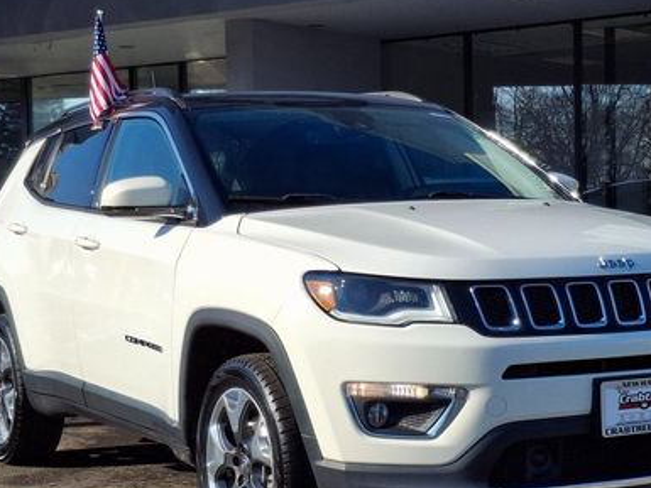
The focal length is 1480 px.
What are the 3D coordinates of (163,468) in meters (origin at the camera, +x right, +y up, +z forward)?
(-0.83, -1.15, 7.57)

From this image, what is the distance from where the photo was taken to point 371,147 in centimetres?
628

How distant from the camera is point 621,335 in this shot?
479 centimetres

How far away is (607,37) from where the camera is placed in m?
18.4

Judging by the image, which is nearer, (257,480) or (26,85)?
(257,480)

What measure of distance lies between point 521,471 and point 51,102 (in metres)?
20.6

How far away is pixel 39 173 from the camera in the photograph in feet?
25.1

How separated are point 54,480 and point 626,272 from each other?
11.6ft

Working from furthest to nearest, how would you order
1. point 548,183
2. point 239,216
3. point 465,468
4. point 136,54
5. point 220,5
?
point 136,54 → point 220,5 → point 548,183 → point 239,216 → point 465,468

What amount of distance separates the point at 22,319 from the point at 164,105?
5.35 ft

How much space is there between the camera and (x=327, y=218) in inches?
214

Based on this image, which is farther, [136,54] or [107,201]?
[136,54]

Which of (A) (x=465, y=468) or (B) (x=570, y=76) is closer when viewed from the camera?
(A) (x=465, y=468)

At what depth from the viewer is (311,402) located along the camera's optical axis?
15.9 ft

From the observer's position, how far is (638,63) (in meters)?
18.3

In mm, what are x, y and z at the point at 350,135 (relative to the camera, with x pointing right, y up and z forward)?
(108, 460, 6318)

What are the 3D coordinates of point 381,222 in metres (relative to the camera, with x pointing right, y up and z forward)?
(0.20, 0.08, 5.32)

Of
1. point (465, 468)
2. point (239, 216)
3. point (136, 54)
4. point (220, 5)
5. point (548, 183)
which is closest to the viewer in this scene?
point (465, 468)

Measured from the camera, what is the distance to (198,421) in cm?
565

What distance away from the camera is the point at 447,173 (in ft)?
20.6

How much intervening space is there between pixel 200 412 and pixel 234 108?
1.42 m

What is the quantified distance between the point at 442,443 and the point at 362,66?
15601 millimetres

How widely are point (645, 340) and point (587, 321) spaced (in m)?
0.20
